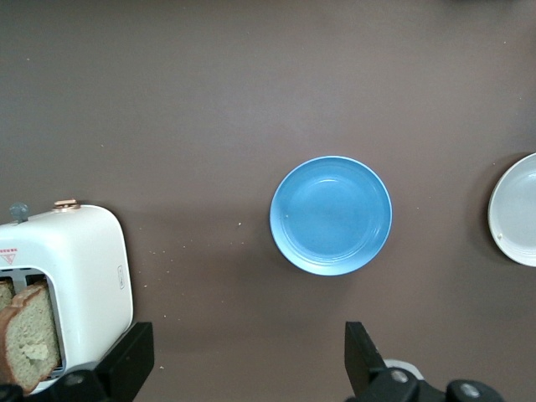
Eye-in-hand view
gripper tip distance to the blue plate at (x=332, y=209)	15.6 in
gripper tip distance to the slice at (x=28, y=339)	13.5 in
gripper tip distance to the toaster at (x=69, y=246)	13.3 in
